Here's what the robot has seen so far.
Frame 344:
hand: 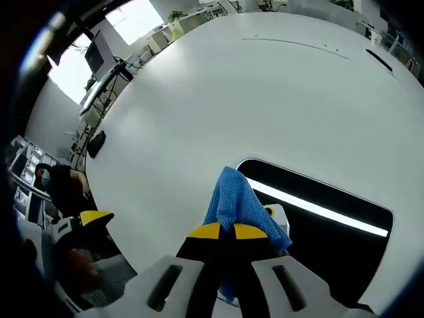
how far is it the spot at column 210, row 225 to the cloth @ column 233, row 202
I get 2.6cm.
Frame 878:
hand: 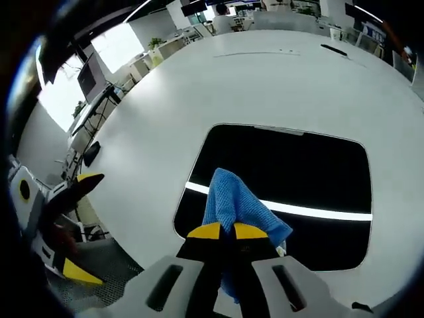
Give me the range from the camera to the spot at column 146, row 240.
Roughly 14.6cm.
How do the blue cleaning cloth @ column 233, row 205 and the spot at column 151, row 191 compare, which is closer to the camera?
the blue cleaning cloth @ column 233, row 205
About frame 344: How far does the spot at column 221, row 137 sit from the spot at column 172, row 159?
I'd say 7.4cm.
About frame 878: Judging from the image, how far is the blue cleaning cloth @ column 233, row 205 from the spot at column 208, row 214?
Estimated: 2.5cm.
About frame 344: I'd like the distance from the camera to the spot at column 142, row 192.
18.4cm or so.
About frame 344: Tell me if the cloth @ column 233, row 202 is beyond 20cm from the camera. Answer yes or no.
No
